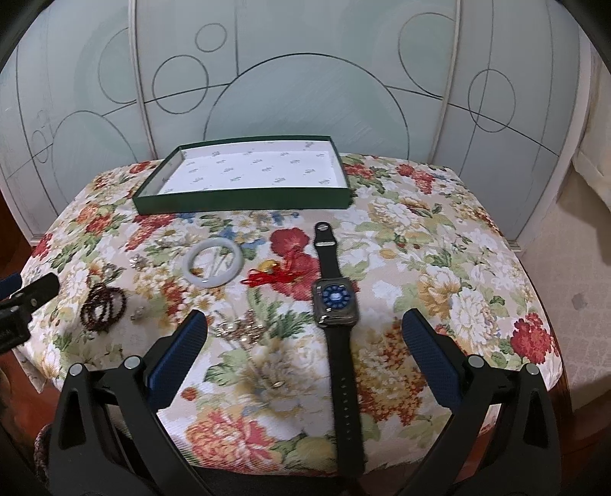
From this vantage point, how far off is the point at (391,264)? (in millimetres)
252mm
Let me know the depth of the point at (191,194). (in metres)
0.29m
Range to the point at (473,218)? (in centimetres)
33cm
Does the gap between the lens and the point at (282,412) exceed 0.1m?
Yep
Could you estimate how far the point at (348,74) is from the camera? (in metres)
0.38m
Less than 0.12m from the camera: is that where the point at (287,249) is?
Nope
